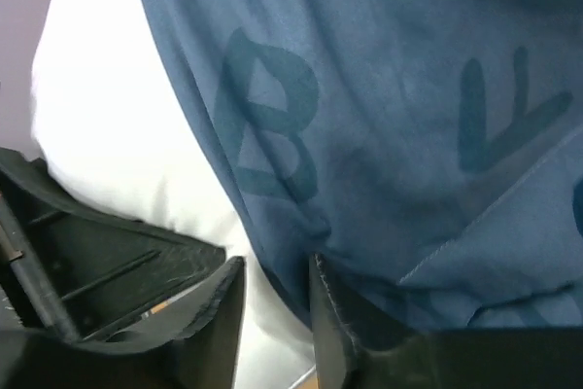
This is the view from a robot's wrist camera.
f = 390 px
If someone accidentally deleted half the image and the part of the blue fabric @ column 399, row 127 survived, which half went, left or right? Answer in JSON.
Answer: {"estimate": "left"}
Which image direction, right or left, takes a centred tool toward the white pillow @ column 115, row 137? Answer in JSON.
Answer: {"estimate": "left"}
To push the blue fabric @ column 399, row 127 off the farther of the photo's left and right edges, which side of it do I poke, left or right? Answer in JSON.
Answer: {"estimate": "right"}
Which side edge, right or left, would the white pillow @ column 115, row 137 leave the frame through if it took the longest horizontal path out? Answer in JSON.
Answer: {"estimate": "right"}
